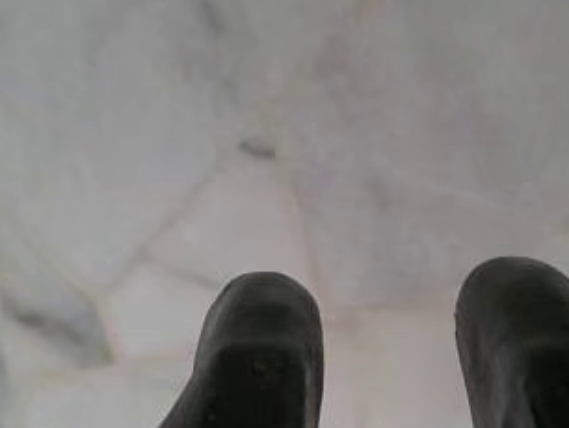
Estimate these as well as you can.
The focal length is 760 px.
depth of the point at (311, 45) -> 26.2 inches
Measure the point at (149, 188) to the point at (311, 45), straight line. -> 7.4 inches
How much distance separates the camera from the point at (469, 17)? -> 25.3 inches
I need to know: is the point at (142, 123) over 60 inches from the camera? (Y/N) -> N
